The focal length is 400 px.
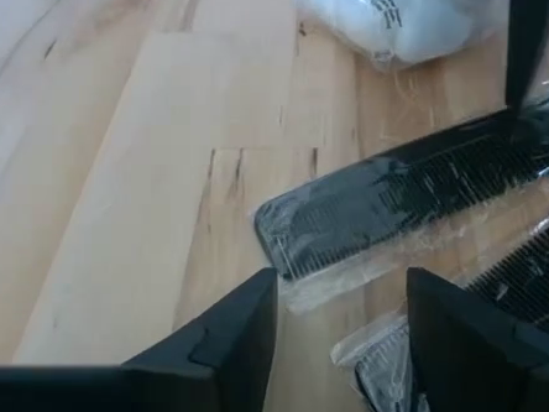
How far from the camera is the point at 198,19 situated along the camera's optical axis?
19.7cm

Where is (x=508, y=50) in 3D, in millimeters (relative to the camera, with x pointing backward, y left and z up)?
(-125, -77, 51)

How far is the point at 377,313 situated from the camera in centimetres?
10.9

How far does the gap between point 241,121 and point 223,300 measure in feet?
0.292

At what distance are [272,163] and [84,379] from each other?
113mm

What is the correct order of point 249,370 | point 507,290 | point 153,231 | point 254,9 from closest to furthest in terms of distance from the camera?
point 249,370, point 507,290, point 153,231, point 254,9

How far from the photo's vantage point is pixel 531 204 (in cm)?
11.9

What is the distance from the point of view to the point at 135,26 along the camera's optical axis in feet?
0.654

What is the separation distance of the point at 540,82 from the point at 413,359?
12.1 cm

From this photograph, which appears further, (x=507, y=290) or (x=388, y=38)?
(x=388, y=38)

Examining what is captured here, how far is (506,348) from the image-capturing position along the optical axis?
2.38 inches

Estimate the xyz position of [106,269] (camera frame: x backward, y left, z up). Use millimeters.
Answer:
(-129, 52, -20)

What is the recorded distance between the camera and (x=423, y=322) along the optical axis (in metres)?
0.089

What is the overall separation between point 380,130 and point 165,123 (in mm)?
83

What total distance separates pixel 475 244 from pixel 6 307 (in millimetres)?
143

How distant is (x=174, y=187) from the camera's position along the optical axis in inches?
5.63

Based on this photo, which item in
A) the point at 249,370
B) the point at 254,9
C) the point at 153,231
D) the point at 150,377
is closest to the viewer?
the point at 150,377

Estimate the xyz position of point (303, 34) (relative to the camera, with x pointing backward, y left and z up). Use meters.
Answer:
(-0.181, -0.013, 0.077)

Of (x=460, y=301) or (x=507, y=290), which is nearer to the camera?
(x=460, y=301)

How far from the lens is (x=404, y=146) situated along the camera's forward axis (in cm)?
13.8

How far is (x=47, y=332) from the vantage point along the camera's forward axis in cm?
12.1

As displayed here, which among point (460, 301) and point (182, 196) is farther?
point (182, 196)

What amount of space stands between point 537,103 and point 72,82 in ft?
0.623
